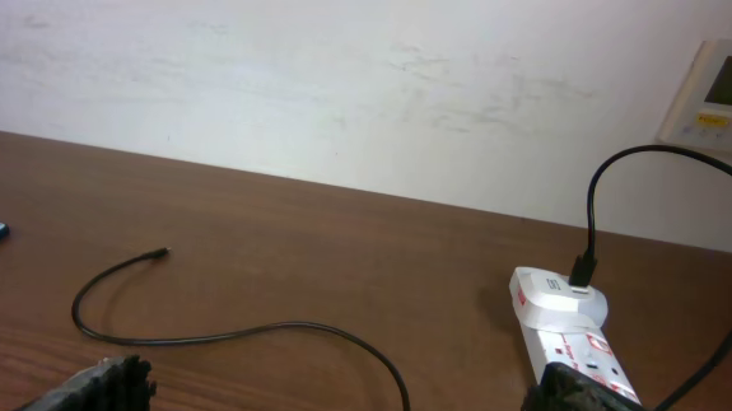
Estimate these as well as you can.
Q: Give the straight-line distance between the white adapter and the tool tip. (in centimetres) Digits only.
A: 30.3
